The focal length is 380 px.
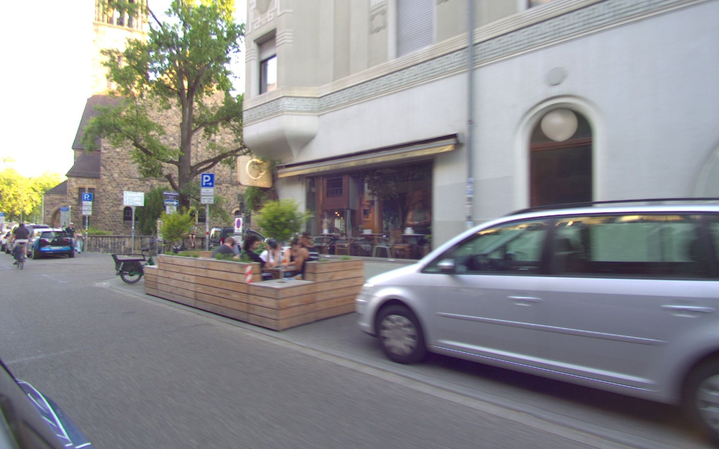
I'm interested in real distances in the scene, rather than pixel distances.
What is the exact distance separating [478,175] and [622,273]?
5.04m

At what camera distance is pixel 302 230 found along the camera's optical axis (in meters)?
5.77

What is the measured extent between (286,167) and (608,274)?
390 inches

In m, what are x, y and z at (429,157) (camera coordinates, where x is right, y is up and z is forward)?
(1.57, 1.46, 8.50)

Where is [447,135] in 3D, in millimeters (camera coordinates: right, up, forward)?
(1876, 1849, 8167)

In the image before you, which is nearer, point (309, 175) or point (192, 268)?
point (192, 268)

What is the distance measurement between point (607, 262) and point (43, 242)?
2440 centimetres

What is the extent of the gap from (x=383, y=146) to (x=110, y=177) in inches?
1470

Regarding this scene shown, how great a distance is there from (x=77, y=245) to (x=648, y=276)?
28.7 m

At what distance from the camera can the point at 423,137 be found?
8323mm

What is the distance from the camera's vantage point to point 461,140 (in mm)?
7970

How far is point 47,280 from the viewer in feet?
36.5

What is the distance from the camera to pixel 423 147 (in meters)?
8.23

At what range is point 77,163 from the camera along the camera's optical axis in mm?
42997

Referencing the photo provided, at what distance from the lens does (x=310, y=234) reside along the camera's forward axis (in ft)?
21.0

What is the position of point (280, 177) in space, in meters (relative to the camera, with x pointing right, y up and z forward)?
(-2.49, 1.42, 11.84)

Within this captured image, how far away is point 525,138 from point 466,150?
3.72ft

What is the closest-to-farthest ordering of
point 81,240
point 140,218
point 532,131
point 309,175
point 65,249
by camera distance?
point 532,131, point 309,175, point 65,249, point 81,240, point 140,218

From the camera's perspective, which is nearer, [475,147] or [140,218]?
[475,147]

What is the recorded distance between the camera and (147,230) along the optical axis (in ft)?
116

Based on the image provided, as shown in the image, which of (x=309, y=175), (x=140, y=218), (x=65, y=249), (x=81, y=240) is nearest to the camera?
(x=309, y=175)

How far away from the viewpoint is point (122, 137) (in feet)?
83.7
